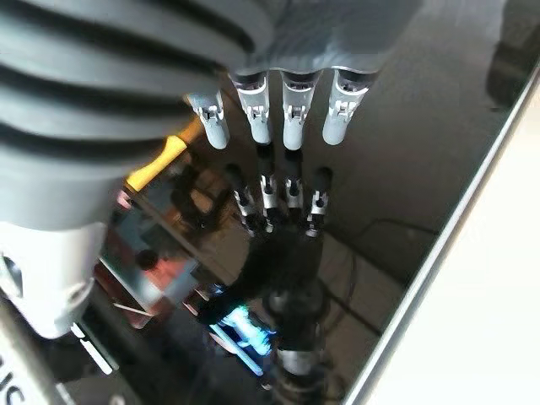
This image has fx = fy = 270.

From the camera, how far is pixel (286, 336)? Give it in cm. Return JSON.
{"answer_cm": 11.0}

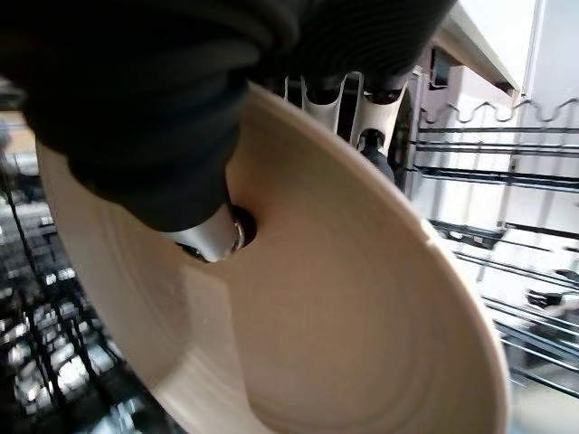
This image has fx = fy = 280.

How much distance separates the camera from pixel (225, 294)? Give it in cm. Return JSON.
{"answer_cm": 14.5}

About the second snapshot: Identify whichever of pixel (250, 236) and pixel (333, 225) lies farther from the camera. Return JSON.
{"answer": "pixel (250, 236)"}

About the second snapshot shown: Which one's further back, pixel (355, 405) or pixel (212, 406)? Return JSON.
{"answer": "pixel (212, 406)"}

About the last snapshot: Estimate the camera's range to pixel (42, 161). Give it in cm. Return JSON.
{"answer_cm": 12.8}

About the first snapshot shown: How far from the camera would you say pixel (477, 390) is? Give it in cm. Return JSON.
{"answer_cm": 8.4}

